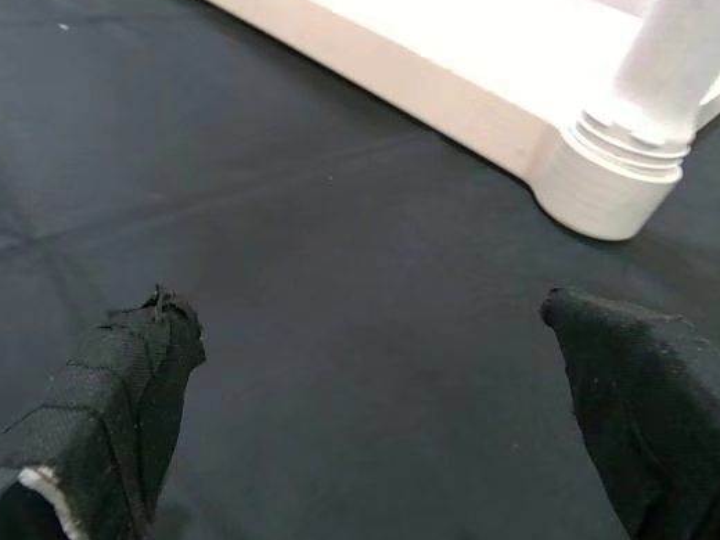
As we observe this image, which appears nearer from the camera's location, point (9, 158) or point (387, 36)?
point (9, 158)

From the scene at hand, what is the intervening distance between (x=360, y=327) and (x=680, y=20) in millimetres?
171

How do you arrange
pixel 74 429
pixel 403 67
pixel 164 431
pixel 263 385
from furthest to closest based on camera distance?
pixel 403 67 > pixel 263 385 > pixel 164 431 > pixel 74 429

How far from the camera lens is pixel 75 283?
15.9 centimetres

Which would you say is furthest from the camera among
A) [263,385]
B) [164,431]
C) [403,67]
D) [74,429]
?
[403,67]

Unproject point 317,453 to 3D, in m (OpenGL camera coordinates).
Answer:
(-0.010, -0.044, -0.137)

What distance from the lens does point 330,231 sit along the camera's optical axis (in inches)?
8.10

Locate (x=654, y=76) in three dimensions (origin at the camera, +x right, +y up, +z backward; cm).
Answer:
(11.8, 7.8, -22.8)

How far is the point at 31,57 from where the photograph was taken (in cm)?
25.9

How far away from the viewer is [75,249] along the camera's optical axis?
0.168 metres

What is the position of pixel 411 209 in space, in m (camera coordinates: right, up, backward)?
(0.021, 0.024, -0.228)

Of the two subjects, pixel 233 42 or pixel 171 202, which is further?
pixel 233 42

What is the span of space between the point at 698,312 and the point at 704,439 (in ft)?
0.580

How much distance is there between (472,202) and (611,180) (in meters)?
0.058

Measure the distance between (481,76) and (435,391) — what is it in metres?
0.185

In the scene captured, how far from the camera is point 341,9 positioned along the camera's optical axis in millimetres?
321

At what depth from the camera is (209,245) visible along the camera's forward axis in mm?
185

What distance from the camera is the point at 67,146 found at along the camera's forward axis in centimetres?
21.0

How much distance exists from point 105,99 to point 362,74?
0.137 meters

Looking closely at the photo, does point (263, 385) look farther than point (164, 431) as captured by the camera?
Yes

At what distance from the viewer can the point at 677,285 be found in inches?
8.98

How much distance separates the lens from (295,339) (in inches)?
6.44

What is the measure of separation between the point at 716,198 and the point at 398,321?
0.217m
